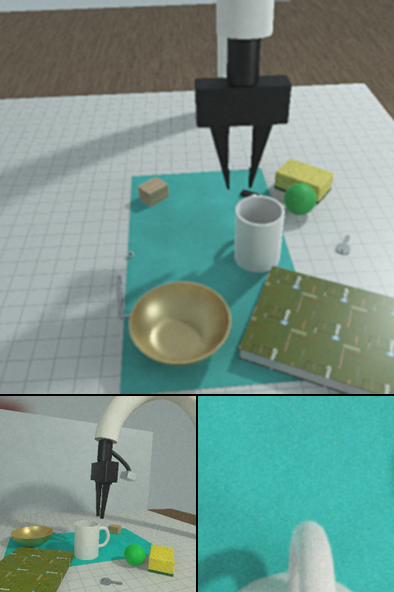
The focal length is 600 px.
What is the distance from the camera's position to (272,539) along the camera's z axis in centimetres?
23.9

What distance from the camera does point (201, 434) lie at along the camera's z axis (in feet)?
0.741

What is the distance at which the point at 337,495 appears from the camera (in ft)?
0.772

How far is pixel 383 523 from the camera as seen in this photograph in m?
0.240

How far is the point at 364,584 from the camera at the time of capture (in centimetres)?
24.6
